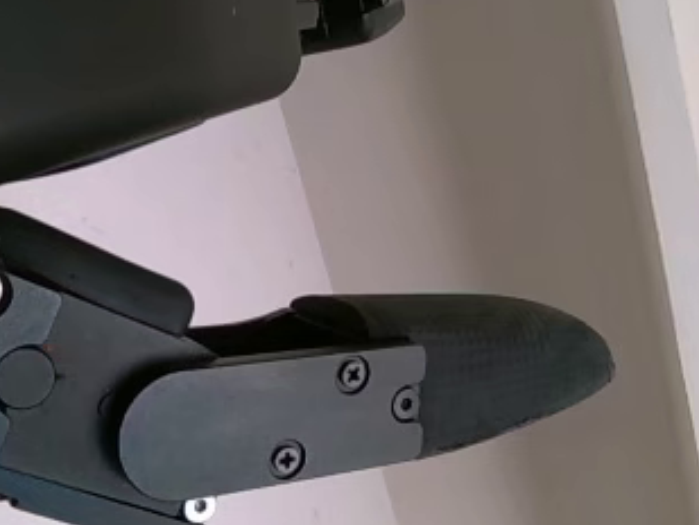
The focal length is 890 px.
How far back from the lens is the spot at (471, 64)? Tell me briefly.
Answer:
Looks like 18.2 inches.
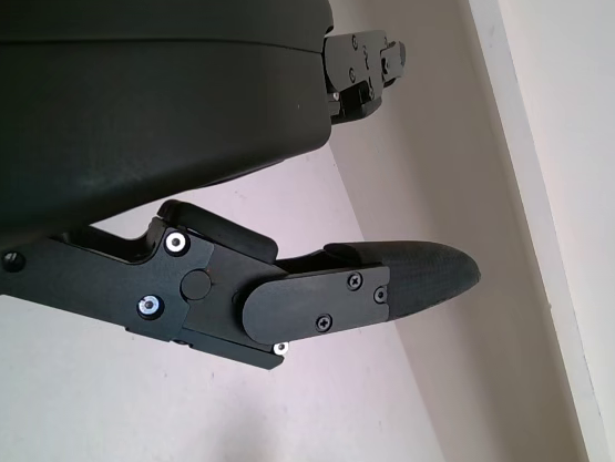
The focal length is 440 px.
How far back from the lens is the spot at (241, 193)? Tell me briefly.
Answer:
Looks like 12.6 inches.
